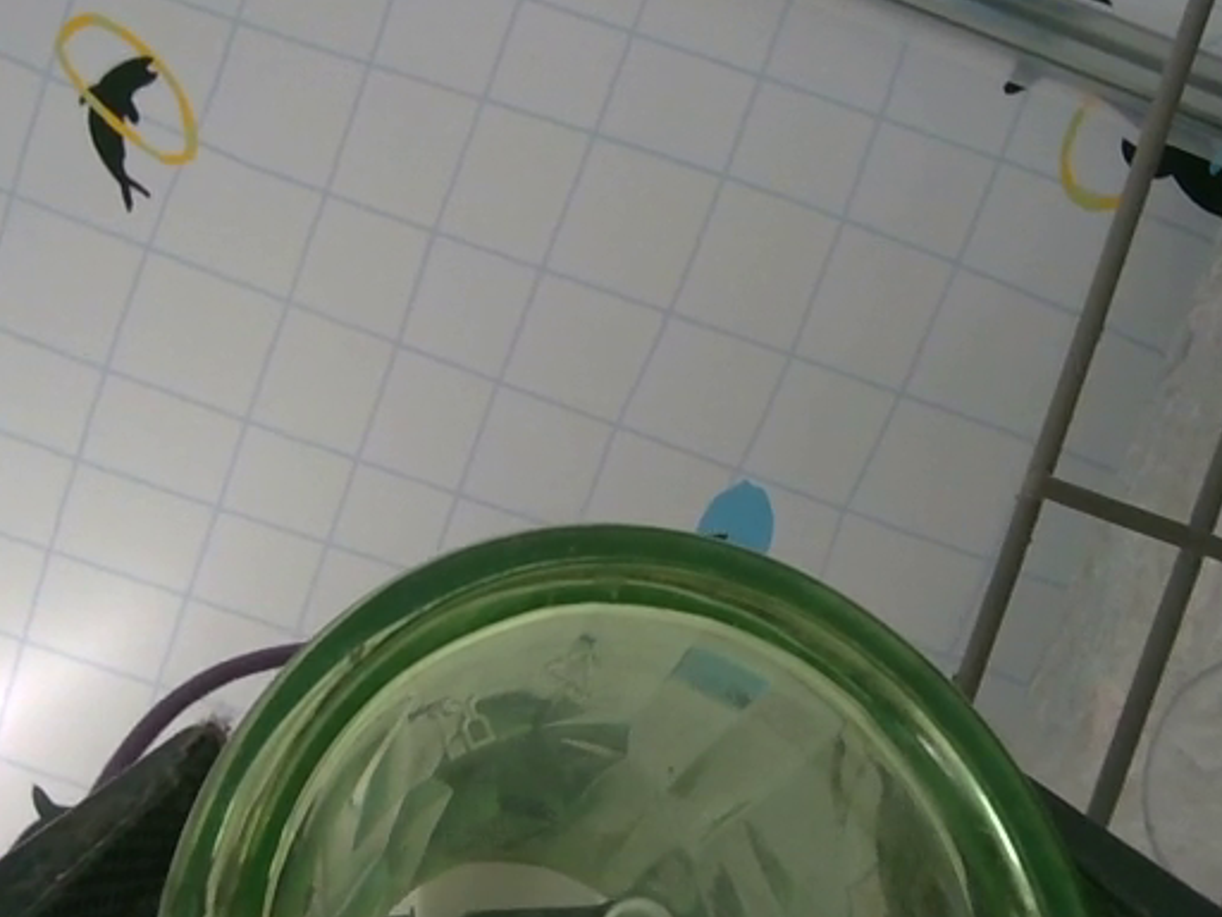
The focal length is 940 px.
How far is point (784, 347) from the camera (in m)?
0.611
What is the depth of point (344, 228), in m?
0.606
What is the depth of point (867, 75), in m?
0.595
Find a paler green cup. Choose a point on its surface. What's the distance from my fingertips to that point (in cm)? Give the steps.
Where the fingertips would meet: pixel (570, 775), depth ≈ 9.5 cm
Paler green cup: pixel (640, 712), depth ≈ 8.6 cm
Forward = object depth − fingertip depth = 8.6 − 9.5 = -0.9 cm
Right of the fingertips ≈ 0.6 cm
Down from the fingertips ≈ -0.9 cm
Total distance = √(forward² + right² + down²) = √((-0.9)² + 0.6² + (-0.9)²) = 1.4 cm
